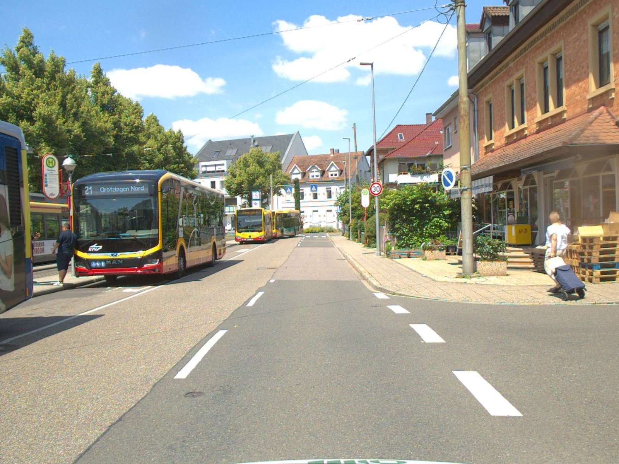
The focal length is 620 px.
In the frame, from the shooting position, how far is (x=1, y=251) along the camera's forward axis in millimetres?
9080

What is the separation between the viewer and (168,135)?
64.4 m

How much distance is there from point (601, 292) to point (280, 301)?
6.58m

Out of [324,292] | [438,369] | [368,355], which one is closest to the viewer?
[438,369]

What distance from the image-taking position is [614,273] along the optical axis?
14.1 meters

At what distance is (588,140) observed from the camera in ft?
48.3

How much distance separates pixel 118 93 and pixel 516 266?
4494 cm

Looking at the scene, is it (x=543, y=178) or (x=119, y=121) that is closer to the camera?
(x=543, y=178)

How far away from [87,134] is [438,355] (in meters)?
42.7

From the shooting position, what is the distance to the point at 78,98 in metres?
43.7

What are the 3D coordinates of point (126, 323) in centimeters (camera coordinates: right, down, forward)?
(-300, 143, 1034)

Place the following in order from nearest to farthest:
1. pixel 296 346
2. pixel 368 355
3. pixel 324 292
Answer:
1. pixel 368 355
2. pixel 296 346
3. pixel 324 292

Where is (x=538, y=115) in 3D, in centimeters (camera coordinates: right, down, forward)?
(765, -371, 2070)

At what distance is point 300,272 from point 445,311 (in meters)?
10.9

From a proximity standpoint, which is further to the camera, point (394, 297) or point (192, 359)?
point (394, 297)

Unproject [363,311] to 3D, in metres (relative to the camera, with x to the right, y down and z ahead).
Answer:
(0.96, 1.35, 11.13)

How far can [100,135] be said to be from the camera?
4579 cm

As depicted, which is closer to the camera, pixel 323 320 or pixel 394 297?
pixel 323 320

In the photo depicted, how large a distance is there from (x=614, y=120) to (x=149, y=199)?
12.5 metres

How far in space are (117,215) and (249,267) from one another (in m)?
6.57

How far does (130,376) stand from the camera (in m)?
6.47

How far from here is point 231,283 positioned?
18.0 meters

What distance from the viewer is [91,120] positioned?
43716 millimetres
